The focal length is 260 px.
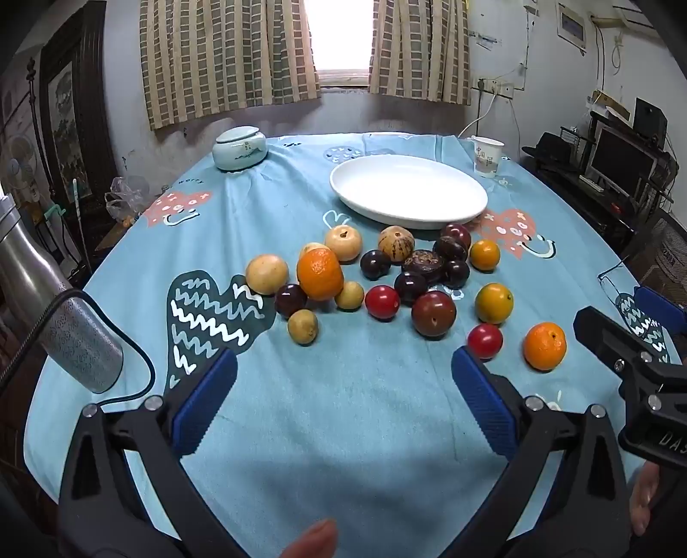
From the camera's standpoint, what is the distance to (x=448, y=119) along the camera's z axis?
1.06 meters

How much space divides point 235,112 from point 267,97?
274mm

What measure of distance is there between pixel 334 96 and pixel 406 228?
101.5 cm

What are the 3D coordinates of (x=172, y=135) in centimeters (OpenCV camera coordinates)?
(-89.2, -71.1, 103.0)

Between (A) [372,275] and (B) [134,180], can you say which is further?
(B) [134,180]

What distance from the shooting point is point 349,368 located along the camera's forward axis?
0.668ft

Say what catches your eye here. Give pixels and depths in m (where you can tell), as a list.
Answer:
- silver metal flask (65, 326)
- large dark red round fruit (434, 313): 0.208 m

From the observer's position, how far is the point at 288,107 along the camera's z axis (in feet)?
3.38

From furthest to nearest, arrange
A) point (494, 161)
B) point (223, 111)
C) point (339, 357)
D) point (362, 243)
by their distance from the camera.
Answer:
point (223, 111) > point (494, 161) > point (362, 243) > point (339, 357)

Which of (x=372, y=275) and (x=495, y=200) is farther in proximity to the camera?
(x=495, y=200)

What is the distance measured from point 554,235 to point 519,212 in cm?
8.0

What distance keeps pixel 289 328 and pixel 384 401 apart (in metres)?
0.10

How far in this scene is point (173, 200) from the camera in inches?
17.32

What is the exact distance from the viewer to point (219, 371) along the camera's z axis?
0.09 m

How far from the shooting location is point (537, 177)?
1005 millimetres

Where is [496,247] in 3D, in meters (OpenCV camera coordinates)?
(0.179, -0.029, 0.272)

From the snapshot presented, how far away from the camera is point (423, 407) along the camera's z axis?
0.569 ft

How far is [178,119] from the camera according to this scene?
35.21 inches
